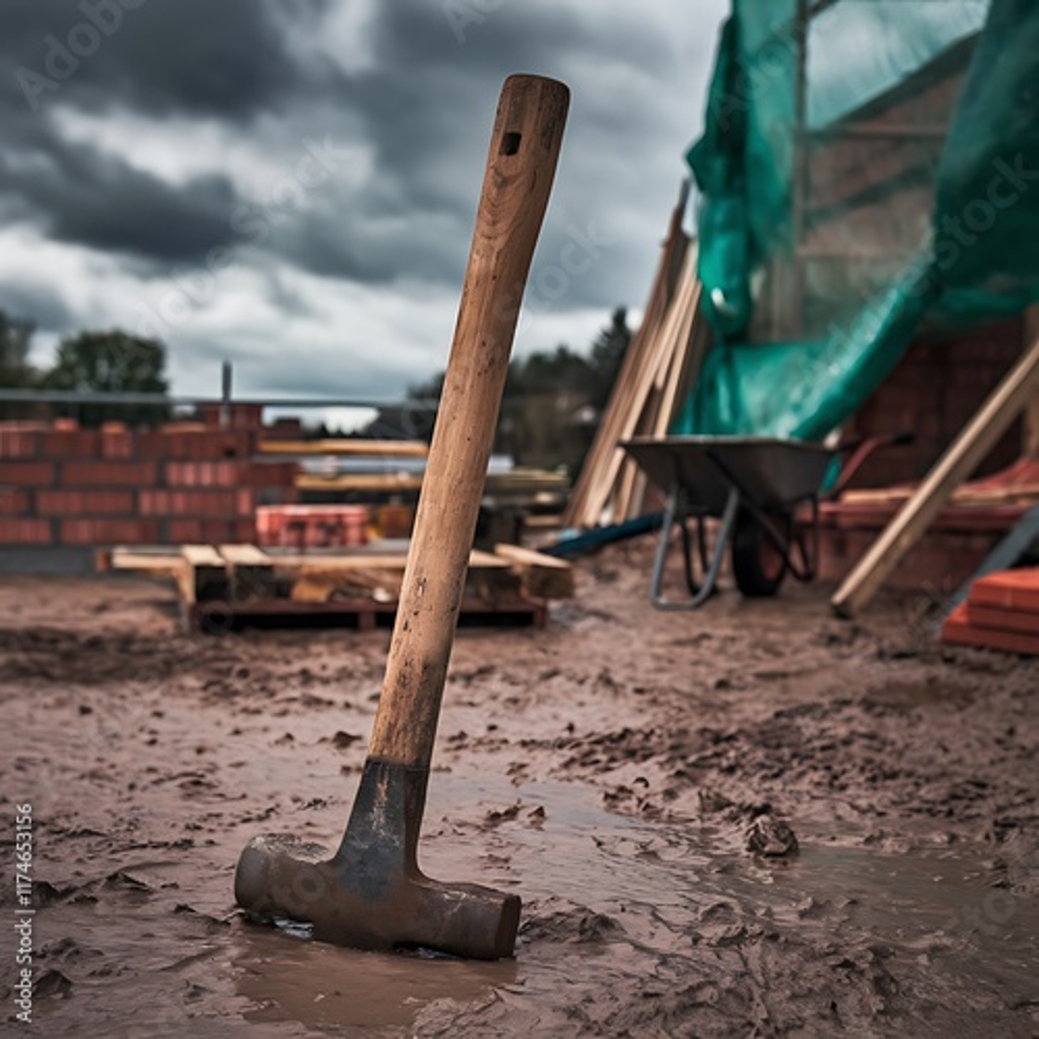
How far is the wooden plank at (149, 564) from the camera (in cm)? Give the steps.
Endpoints: (108, 556), (181, 564)
True size ≈ 36.4 cm
Size in pixels = √((181 − 108)² + (564 − 556)²) = 73 px
Focal length ≈ 1260 px
Depth = focal length × true size / size in pixels = 1260 × 36.4 / 73 = 628.3 cm
